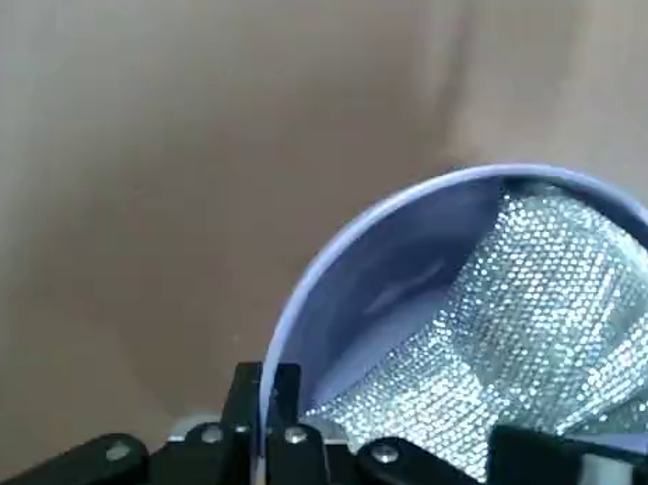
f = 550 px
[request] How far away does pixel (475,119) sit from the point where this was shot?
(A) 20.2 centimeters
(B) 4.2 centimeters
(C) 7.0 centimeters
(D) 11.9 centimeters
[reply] (A) 20.2 centimeters
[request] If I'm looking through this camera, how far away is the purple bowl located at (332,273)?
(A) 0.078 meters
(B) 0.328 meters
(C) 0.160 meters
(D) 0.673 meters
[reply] (C) 0.160 meters
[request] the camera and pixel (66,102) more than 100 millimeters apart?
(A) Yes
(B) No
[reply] (A) Yes
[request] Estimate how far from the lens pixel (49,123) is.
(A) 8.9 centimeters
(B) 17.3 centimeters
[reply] (B) 17.3 centimeters
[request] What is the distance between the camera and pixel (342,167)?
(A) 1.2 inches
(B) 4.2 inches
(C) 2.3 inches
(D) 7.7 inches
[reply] (D) 7.7 inches
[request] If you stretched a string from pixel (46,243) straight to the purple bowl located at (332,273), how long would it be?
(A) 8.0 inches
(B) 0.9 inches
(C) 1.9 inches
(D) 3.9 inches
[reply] (D) 3.9 inches
